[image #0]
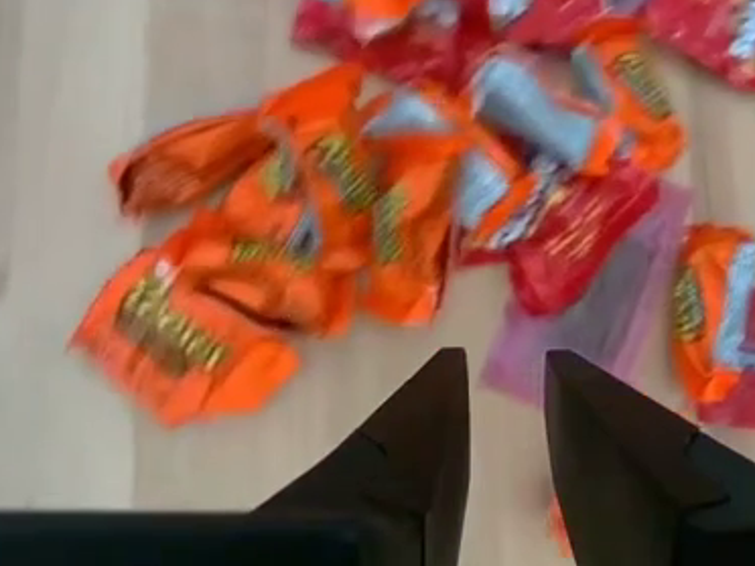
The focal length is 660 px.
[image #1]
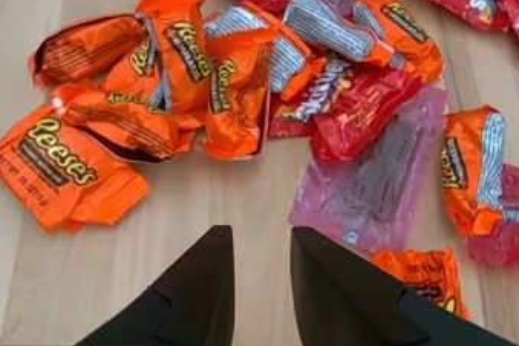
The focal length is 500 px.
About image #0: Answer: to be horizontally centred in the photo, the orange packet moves left.
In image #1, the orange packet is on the left.
